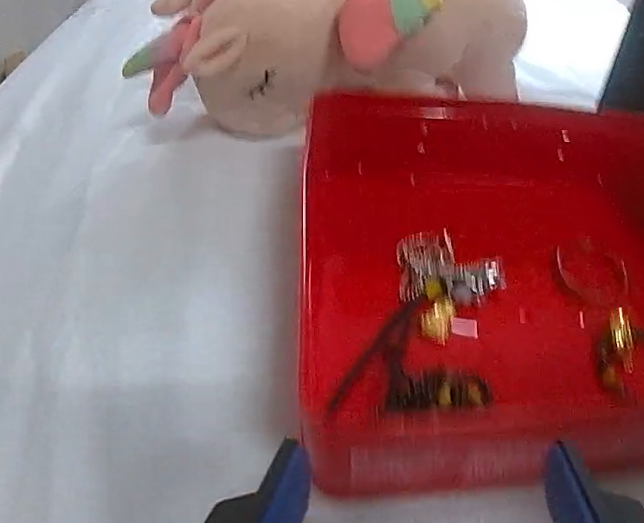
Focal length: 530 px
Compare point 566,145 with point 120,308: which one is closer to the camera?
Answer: point 120,308
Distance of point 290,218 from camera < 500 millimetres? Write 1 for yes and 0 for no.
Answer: 1
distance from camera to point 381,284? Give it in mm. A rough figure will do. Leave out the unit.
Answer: 296
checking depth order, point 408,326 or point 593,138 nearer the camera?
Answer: point 408,326
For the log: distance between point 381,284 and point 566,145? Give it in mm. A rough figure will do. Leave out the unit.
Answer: 175
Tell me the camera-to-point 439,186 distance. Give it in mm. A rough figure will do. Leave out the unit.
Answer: 363
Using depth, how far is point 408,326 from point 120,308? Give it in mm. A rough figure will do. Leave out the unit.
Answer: 161
